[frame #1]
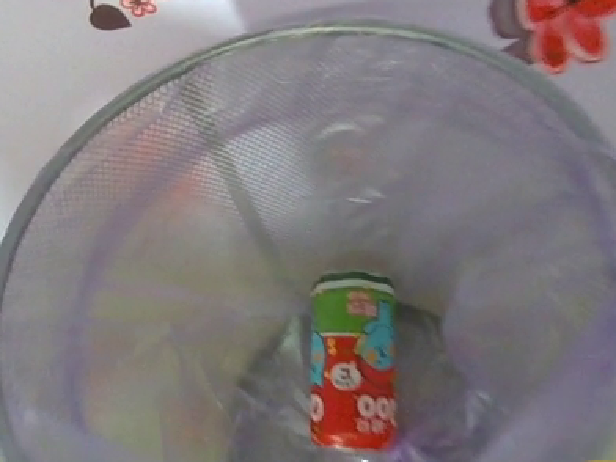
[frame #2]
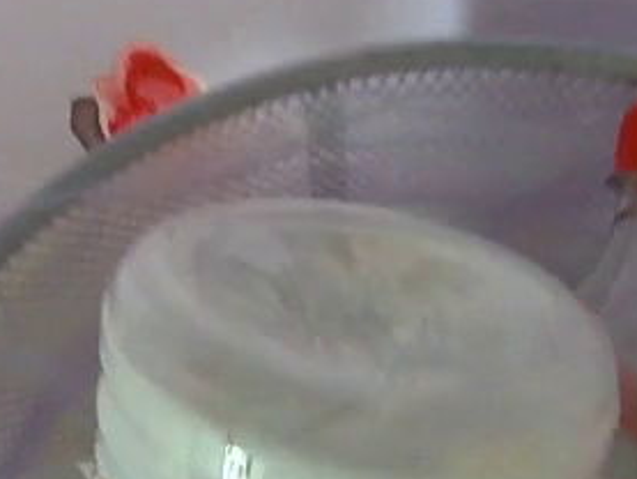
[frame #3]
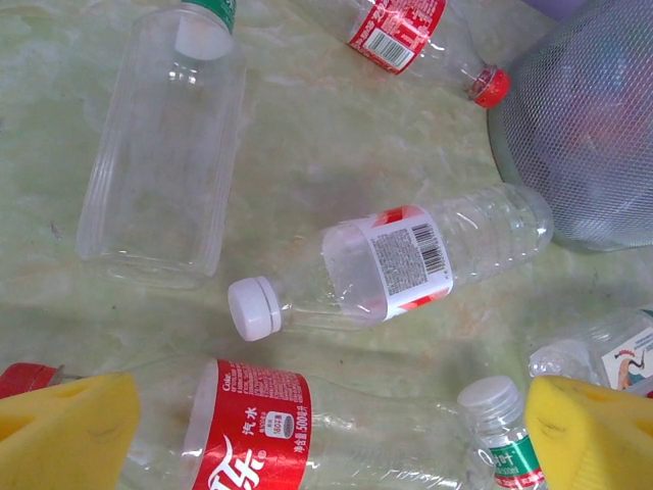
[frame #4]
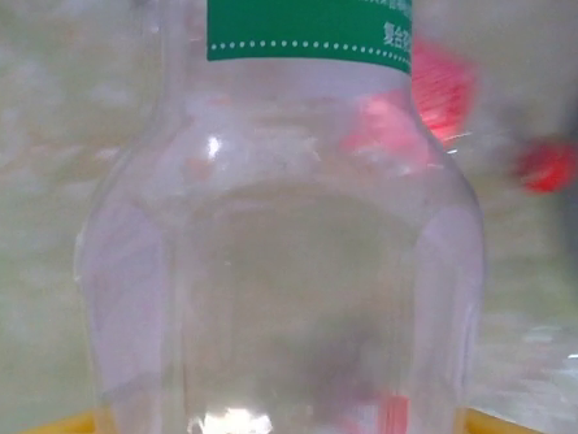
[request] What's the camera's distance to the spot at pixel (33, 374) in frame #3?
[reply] 16 centimetres
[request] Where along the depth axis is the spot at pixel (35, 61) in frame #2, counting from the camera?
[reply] 39 centimetres
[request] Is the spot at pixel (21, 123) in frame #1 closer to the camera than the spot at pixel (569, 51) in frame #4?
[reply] No
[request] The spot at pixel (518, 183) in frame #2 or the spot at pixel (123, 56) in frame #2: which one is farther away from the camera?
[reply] The spot at pixel (123, 56) in frame #2
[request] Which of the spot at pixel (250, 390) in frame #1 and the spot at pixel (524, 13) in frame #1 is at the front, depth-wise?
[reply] The spot at pixel (524, 13) in frame #1
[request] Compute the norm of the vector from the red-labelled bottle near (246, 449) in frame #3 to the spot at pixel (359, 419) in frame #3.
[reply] 6 centimetres
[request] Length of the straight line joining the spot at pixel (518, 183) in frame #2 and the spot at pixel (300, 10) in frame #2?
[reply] 13 centimetres
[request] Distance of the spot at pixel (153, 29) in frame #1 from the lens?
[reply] 40 centimetres
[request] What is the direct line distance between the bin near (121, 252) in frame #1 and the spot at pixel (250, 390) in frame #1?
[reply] 19 centimetres
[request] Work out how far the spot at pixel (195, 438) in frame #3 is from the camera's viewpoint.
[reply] 16 centimetres
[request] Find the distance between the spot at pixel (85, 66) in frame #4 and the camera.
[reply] 26 centimetres
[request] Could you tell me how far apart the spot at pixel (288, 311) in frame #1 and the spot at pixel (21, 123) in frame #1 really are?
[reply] 25 centimetres
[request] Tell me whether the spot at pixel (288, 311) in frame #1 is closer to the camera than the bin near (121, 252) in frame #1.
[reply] No
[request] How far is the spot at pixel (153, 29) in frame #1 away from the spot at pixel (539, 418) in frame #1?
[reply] 33 centimetres
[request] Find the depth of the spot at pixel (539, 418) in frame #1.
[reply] 22 centimetres
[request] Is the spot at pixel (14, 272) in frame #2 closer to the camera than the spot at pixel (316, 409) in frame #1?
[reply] Yes
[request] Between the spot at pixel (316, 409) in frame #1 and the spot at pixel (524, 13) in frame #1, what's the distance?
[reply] 29 centimetres
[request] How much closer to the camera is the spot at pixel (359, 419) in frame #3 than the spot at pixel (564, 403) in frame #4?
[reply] 11 centimetres
